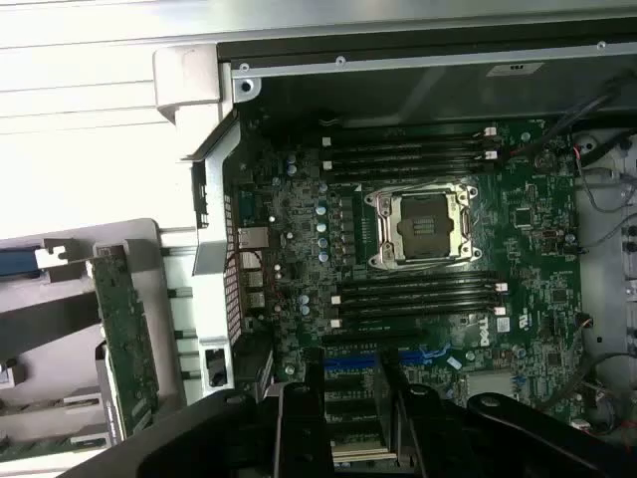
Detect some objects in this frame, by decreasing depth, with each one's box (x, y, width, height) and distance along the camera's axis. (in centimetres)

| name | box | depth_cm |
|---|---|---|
| black RAM slot | [325, 398, 52, 19] | 35.6 |
| black RAM slot | [324, 374, 39, 18] | 35.5 |
| black RAM slot | [327, 419, 55, 20] | 35.5 |
| black RAM slot | [338, 296, 160, 25] | 35.4 |
| black RAM slot | [336, 286, 159, 24] | 35.3 |
| black RAM slot | [321, 330, 107, 17] | 35.3 |
| green computer motherboard | [232, 120, 349, 330] | 35.2 |
| black RAM slot | [340, 278, 159, 25] | 35.2 |
| silver CPU socket | [364, 183, 118, 87] | 35.1 |
| blue expansion slot | [324, 344, 127, 27] | 35.1 |
| black RAM slot | [327, 131, 171, 21] | 34.9 |
| green circuit board card | [91, 246, 67, 191] | 31.4 |

